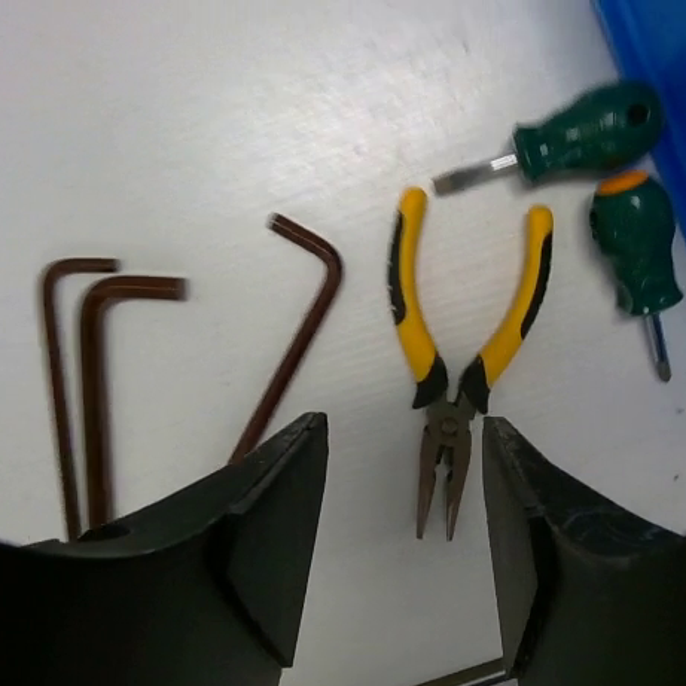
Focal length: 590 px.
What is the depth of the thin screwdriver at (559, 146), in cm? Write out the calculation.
Physical span: about 9.6 cm
Edges: (437, 192), (660, 108)
Span in the image = sqrt((660 - 437)^2 + (192 - 108)^2) = 238 px
Distance from the camera = focal length * physical span / span in the image = 590 * 9.6 / 238 = 23.8 cm
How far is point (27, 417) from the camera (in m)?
0.27
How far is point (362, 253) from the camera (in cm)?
26.4
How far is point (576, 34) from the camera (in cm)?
25.1
